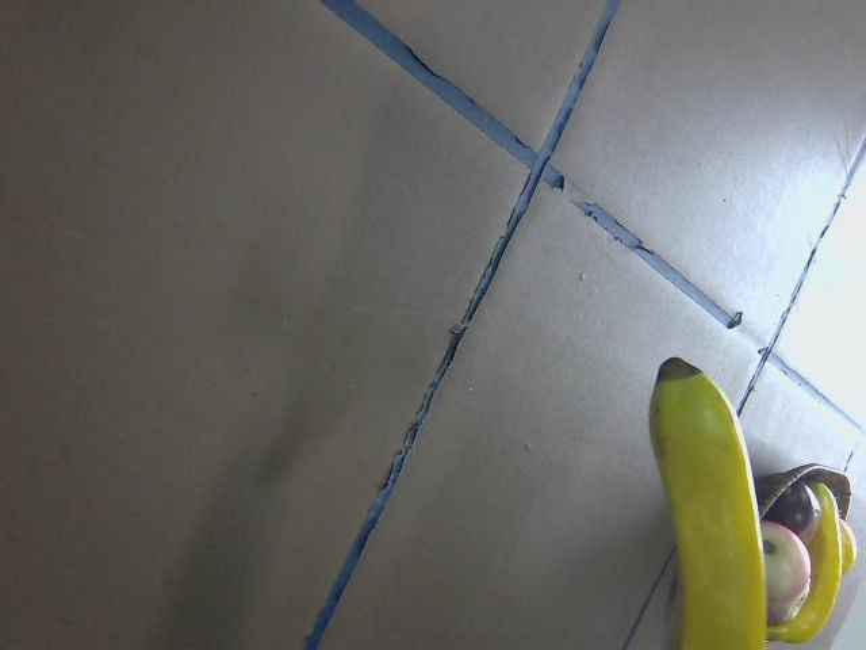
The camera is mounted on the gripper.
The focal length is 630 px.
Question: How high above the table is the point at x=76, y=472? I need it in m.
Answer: 0.000 metres

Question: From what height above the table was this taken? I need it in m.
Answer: 0.276 metres

